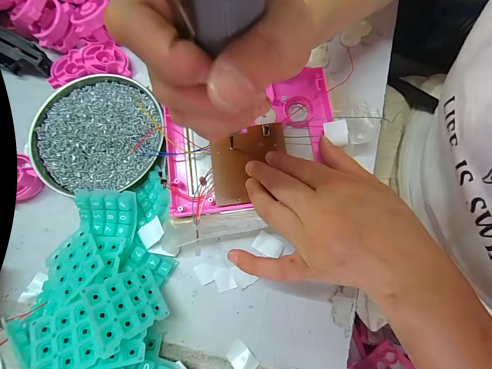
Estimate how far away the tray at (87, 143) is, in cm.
28.4
